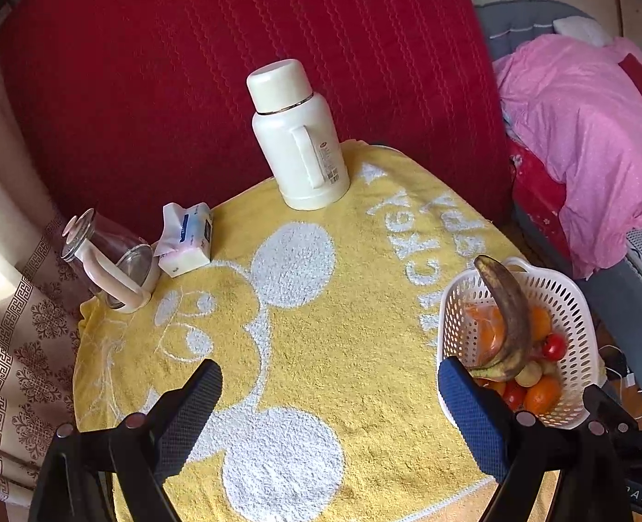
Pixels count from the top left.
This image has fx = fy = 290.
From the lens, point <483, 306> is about 26 cm away.
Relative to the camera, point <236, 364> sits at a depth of 34 cm.
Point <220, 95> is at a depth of 73 cm.
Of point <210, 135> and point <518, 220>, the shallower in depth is point <210, 135>.
